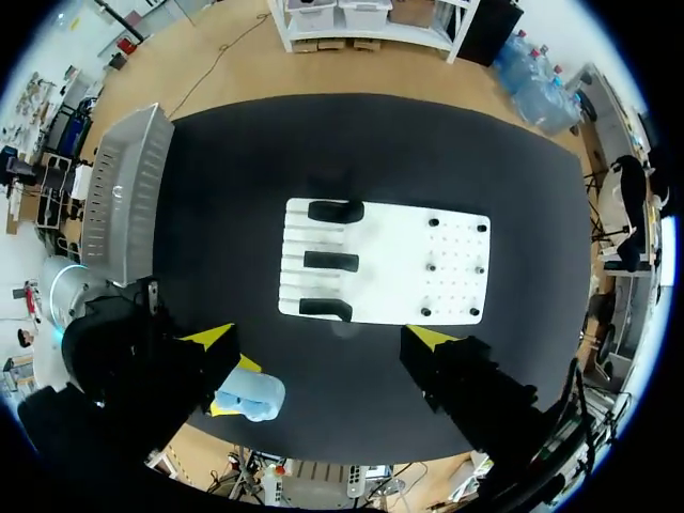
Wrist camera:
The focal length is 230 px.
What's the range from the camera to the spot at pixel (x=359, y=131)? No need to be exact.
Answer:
Maybe 12 in.
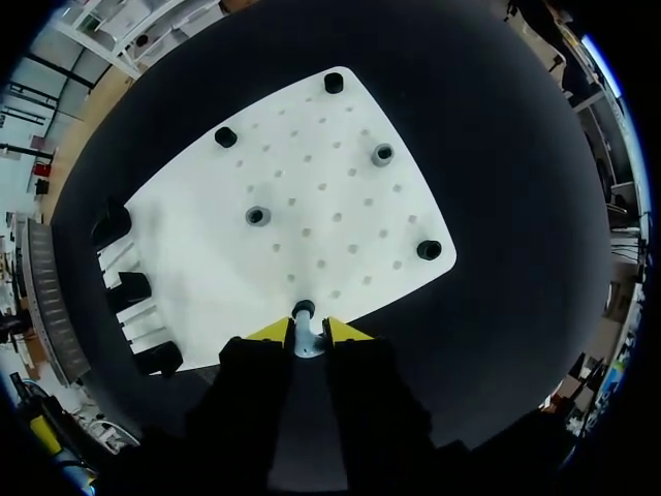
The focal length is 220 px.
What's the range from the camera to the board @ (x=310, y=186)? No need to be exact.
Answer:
Maybe 5 in.
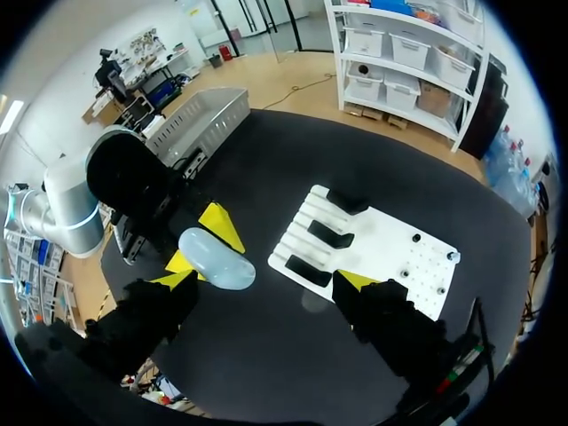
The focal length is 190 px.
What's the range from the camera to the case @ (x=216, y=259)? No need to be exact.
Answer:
Maybe 4 in.
